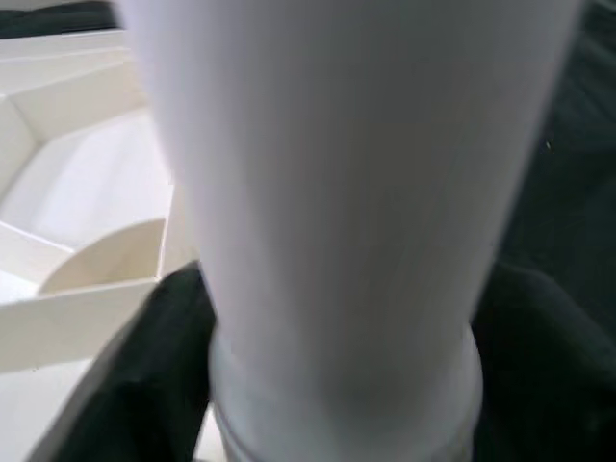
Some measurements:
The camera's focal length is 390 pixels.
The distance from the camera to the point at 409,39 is four centimetres.
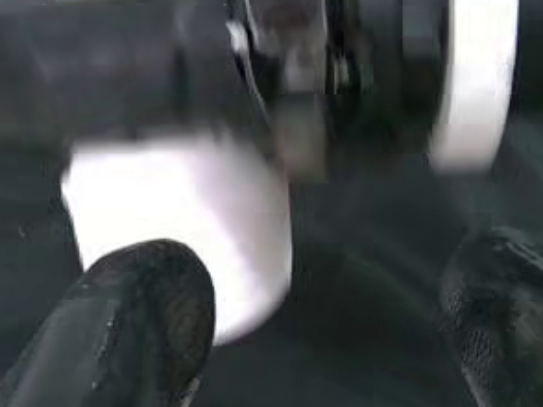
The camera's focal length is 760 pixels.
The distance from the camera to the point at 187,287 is nine centimetres.
